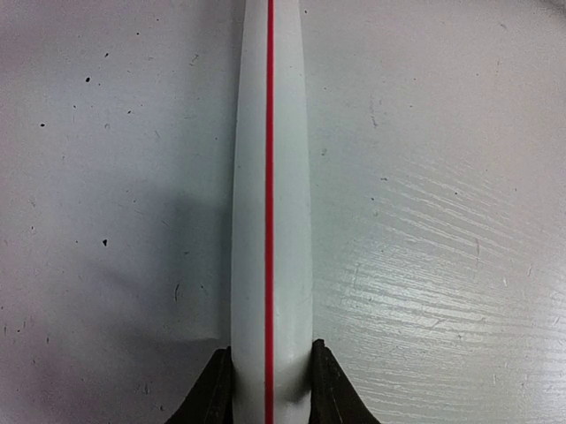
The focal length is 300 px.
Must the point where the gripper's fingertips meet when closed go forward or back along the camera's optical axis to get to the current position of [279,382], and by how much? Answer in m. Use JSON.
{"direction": "back", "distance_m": 0.019}

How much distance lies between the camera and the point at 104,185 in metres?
0.116

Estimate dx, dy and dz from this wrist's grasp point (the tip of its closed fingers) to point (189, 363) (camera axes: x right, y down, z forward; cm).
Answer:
(-3.2, 0.6, 0.4)

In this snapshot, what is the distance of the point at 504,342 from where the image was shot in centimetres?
9.2

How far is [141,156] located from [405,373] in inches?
5.37

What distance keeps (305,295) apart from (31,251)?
128 mm

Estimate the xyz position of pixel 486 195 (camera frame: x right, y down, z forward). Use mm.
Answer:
(90, -5, 107)

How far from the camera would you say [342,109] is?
0.119 meters

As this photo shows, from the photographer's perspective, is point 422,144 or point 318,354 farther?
point 422,144

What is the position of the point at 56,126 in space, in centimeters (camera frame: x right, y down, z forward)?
(-11.6, -4.2, 12.6)

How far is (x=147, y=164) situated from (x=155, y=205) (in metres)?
0.019

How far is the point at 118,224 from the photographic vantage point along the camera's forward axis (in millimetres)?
112

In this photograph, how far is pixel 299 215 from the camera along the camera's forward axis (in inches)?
3.95

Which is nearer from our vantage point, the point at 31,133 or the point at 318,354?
the point at 318,354

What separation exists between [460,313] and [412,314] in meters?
0.021

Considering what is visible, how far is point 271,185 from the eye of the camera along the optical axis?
0.099m

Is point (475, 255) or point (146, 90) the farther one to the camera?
point (146, 90)

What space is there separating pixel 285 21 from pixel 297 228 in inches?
3.86

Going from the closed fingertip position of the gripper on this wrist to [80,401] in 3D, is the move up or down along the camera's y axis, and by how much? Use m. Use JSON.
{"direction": "down", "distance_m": 0.034}

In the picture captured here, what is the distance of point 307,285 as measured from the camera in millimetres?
93

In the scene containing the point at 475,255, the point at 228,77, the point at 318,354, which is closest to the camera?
the point at 318,354

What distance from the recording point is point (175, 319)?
0.334ft

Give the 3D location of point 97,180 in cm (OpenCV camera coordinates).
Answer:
(-7.8, -1.1, 11.7)

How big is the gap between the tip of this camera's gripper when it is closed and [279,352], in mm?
16

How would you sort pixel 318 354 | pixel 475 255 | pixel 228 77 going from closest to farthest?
pixel 318 354 → pixel 475 255 → pixel 228 77

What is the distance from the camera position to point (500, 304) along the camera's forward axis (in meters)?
0.096

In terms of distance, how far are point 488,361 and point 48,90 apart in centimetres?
26.1
